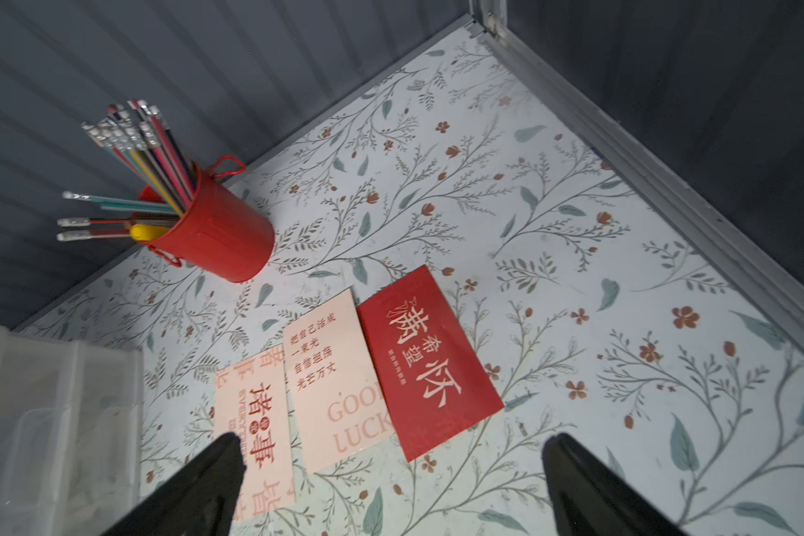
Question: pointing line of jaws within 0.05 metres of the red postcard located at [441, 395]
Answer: no

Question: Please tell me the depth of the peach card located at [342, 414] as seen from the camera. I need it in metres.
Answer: 0.296 metres

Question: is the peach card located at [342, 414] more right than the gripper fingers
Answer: no

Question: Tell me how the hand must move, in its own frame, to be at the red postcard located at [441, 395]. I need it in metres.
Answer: 0.036 metres to the right, then 0.122 metres down, then 0.136 metres forward

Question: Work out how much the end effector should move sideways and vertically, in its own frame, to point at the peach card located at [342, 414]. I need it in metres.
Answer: 0.054 metres to the left, then 0.156 metres down

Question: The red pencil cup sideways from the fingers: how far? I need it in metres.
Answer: 0.195 metres to the left

